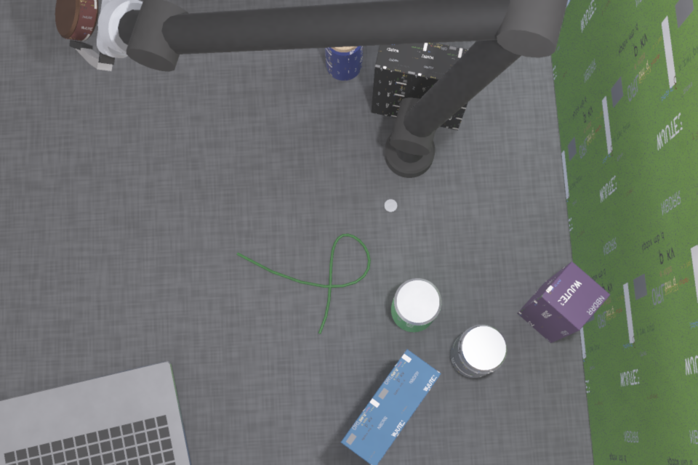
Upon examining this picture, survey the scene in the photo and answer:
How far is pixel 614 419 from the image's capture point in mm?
2061

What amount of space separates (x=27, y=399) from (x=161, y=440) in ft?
0.748

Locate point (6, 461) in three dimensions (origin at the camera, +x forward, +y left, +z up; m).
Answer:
(1.551, 0.545, -0.365)

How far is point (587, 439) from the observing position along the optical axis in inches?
61.95

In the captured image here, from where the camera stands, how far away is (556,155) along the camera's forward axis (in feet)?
5.481

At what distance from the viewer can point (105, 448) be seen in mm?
1555

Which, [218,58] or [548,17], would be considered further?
[218,58]

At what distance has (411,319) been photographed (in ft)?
4.927

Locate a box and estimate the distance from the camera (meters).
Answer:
(390, 407), 1.377 meters

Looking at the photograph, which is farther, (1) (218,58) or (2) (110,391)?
(1) (218,58)

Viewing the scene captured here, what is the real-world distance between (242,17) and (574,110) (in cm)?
127.7

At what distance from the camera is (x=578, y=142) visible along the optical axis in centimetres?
223.9

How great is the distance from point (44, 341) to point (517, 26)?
38.48 inches

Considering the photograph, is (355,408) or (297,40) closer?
(297,40)

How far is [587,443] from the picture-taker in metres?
1.572

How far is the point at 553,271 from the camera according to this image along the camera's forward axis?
5.346ft

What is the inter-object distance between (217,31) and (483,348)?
62.5cm

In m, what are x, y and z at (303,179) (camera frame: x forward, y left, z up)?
(1.660, 0.078, 0.090)
